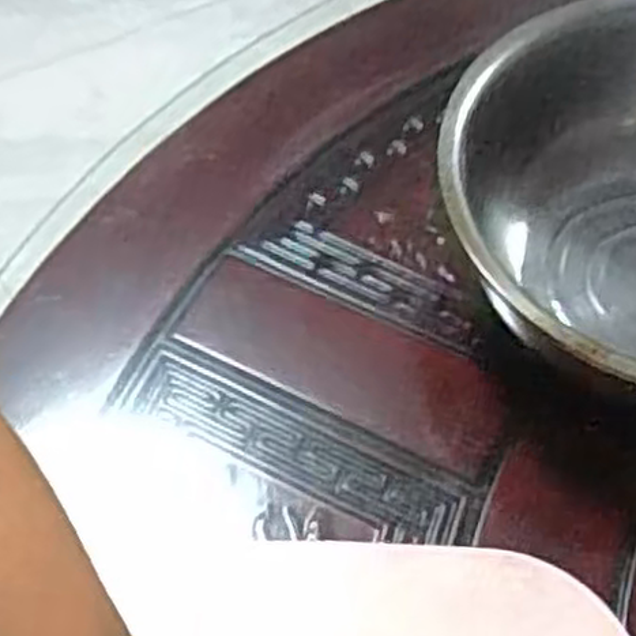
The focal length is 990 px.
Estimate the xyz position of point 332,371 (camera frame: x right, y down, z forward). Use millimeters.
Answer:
(9, 33, 611)

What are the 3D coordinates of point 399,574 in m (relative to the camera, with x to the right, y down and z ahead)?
(0.039, 0.124, 0.466)

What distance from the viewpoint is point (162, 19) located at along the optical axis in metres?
1.99

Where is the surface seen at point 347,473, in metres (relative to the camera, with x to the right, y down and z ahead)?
(0.017, 0.087, 0.546)

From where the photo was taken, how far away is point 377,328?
614 millimetres

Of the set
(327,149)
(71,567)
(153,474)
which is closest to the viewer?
(71,567)

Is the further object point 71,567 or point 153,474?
point 153,474

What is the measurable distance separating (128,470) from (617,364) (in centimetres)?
27.0

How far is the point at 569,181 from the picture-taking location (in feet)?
2.10

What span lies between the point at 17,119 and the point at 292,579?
5.086 feet

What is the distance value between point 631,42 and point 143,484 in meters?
0.40

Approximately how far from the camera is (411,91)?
72.8cm

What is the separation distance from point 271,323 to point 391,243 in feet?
0.30

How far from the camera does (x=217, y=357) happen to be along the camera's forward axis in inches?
23.20

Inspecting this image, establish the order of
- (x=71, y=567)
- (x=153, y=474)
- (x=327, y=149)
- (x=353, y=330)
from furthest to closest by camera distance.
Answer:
(x=327, y=149) > (x=353, y=330) > (x=153, y=474) > (x=71, y=567)

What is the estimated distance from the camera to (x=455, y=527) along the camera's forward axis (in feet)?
1.71

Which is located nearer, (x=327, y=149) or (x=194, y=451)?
(x=194, y=451)

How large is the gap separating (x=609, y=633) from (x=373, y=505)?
14.6cm

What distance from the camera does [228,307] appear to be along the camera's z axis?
0.63m

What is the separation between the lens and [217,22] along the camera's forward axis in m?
1.93

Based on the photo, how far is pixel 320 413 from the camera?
57.0 cm

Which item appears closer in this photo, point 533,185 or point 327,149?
point 533,185

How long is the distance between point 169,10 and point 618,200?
152.2cm
